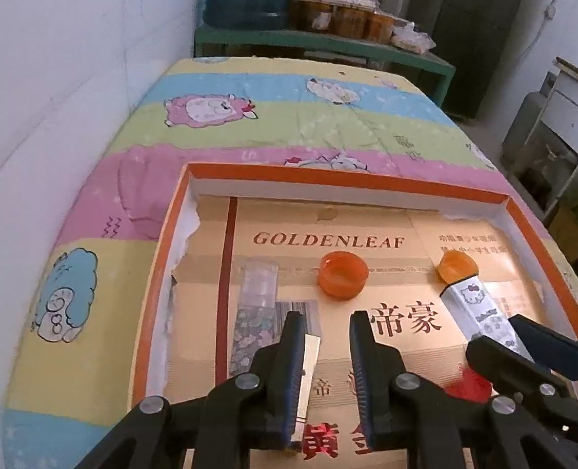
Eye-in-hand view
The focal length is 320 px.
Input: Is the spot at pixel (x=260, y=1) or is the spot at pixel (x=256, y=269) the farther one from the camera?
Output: spot at pixel (x=260, y=1)
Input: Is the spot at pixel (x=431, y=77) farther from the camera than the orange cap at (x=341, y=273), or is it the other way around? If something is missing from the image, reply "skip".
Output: spot at pixel (x=431, y=77)
